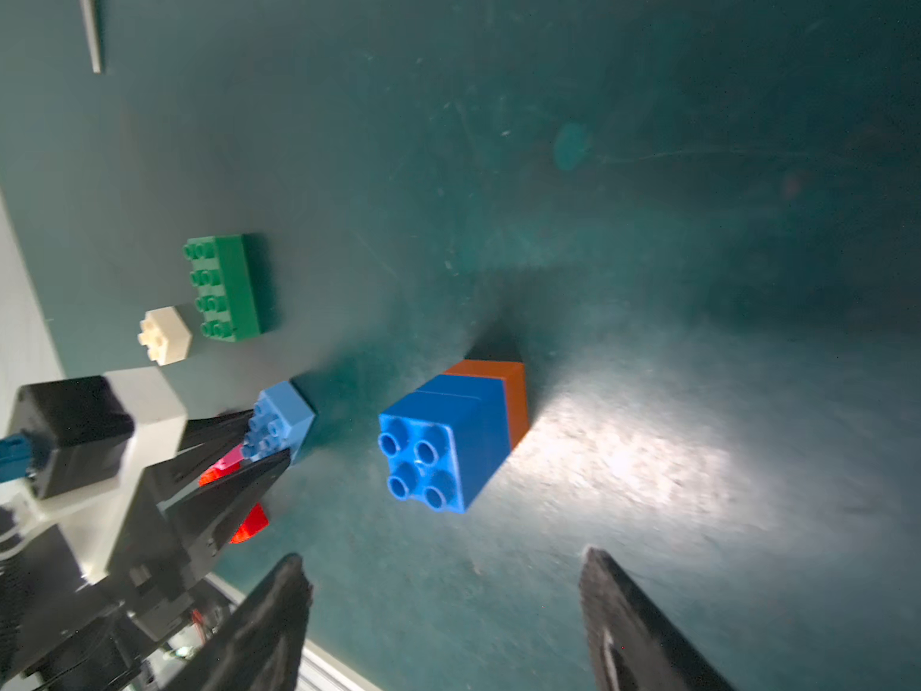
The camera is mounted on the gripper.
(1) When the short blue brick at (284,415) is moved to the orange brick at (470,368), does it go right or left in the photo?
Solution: right
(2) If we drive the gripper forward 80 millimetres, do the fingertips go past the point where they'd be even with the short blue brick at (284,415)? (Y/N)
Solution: N
